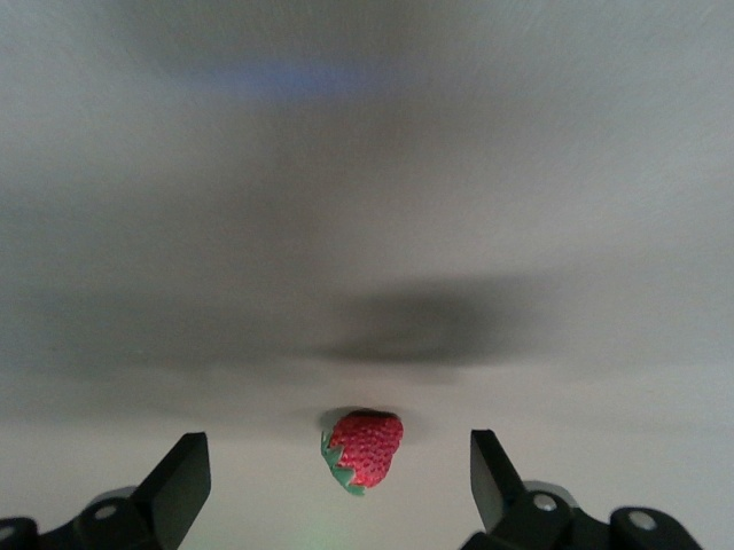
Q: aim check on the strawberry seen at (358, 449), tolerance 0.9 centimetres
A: No.
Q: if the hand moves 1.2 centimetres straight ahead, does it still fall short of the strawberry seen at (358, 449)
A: Yes.
